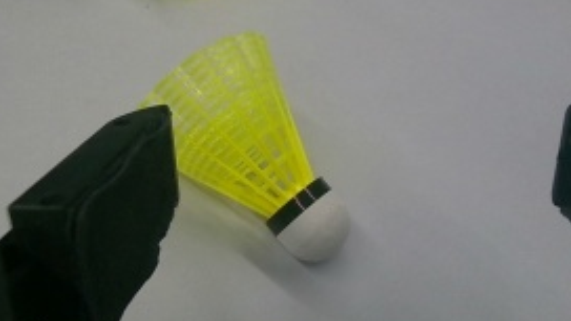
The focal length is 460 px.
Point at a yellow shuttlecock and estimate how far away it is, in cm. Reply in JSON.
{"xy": [238, 139], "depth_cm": 15.6}
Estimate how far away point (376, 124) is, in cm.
22.2
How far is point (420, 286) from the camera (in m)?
0.167
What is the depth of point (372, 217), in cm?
18.5
